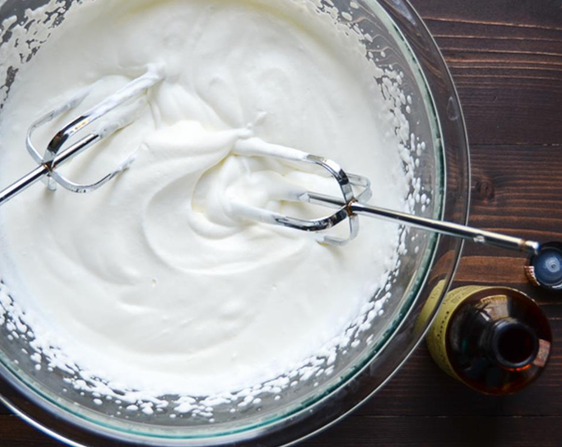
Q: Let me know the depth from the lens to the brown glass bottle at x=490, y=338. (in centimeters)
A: 57.5
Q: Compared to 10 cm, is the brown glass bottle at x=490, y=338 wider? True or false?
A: false
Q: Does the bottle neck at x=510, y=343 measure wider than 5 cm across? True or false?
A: false
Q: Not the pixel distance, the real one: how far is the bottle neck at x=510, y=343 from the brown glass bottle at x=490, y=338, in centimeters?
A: 1.2
